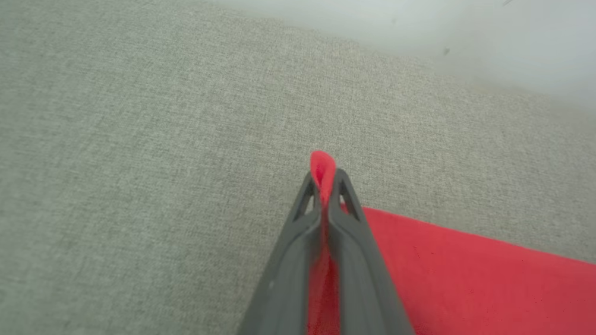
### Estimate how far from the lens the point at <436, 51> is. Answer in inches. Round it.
Around 14 inches.

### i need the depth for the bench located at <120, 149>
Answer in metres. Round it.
Approximately 0.14 metres.

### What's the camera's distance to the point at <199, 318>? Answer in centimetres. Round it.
I'd estimate 11 centimetres.

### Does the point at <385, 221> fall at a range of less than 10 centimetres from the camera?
no

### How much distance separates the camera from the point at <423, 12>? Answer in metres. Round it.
0.32 metres from the camera.

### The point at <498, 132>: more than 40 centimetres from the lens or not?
no

